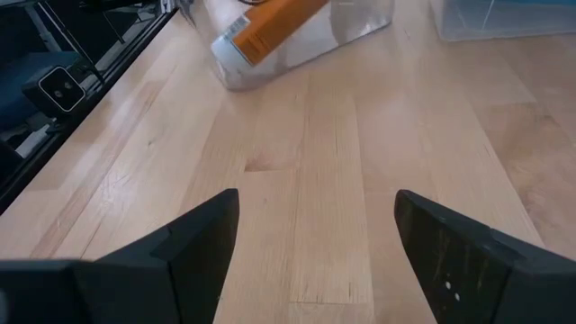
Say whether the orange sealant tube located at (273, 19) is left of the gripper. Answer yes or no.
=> yes
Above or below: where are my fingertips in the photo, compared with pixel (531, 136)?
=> below
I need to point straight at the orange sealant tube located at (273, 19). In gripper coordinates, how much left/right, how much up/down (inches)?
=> left 1 inch / up 3 inches
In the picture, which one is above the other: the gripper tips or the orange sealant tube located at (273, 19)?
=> the orange sealant tube located at (273, 19)
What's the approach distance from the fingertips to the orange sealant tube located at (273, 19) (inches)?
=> 8 inches
